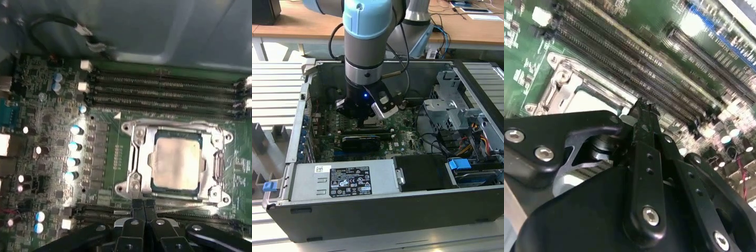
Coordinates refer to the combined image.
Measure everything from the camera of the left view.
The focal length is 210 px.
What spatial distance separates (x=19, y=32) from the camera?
15.8cm

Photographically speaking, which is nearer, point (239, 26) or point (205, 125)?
point (239, 26)

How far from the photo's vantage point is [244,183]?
18.3cm

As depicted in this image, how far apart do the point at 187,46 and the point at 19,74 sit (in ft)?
0.504

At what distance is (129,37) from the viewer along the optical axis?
16.7 centimetres

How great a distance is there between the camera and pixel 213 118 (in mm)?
191

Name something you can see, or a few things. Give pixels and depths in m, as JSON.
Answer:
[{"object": "thin lever", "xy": [218, 162], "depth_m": 0.180}, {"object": "grey metal cpu cover", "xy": [144, 162], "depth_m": 0.182}, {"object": "pale silvery-tan cpu", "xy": [176, 160], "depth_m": 0.179}]

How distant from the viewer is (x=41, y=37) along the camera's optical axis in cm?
16.9

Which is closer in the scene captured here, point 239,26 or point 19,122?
point 239,26

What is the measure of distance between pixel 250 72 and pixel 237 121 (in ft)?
0.159

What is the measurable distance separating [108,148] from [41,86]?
88 millimetres

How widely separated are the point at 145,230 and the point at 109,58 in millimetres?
153

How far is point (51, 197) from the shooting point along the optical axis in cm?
18.5

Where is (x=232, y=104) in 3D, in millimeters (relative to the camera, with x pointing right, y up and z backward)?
(98, 20, -190)

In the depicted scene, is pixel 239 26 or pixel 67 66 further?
pixel 67 66

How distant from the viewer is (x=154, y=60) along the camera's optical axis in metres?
0.198

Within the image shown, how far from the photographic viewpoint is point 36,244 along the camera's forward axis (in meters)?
0.180

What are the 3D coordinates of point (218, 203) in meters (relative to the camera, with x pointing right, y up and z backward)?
(0.081, -0.069, -0.180)
